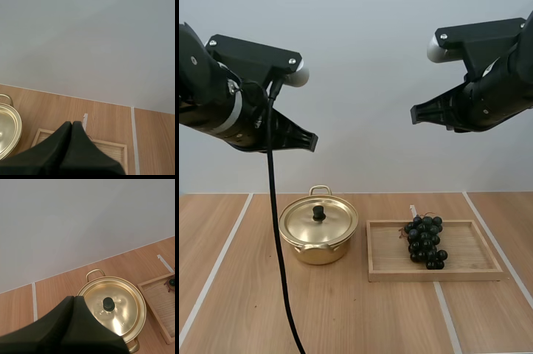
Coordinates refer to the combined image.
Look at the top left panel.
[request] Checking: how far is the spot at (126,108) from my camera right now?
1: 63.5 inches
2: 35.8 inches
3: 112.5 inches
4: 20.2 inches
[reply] 4
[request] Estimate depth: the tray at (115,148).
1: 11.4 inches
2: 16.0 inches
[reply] 2
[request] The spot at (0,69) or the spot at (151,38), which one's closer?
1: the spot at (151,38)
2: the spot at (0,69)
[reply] 1
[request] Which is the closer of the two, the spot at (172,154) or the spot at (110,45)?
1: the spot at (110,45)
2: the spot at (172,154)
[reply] 1
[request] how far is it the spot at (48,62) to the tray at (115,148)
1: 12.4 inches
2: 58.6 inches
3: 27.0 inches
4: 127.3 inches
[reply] 1
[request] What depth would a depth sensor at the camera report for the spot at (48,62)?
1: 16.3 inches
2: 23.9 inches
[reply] 1
